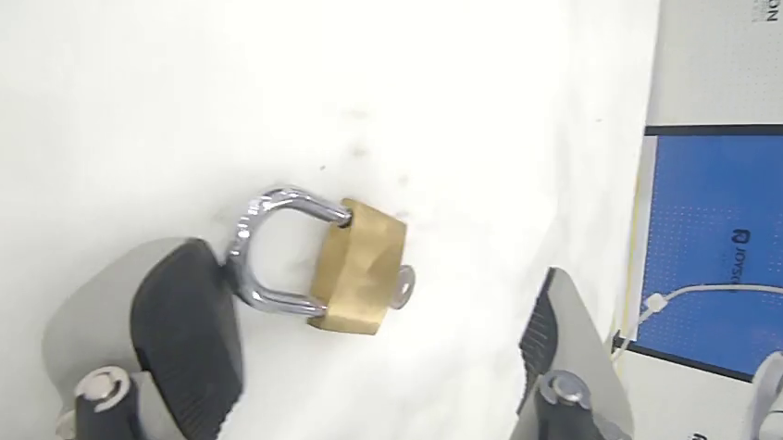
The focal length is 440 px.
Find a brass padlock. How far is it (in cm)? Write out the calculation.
Position in the image: (363, 276)
Endpoints: (305, 317), (340, 203)
Span in the image = √((340 − 305)² + (317 − 203)²) = 119 px
Real span ≈ 4.1 cm
Distance from the camera = focal length × real span / span in the image = 440 × 4.1 / 119 = 15.2 cm
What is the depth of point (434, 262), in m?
0.218
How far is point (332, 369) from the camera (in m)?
0.181
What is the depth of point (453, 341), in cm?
25.2
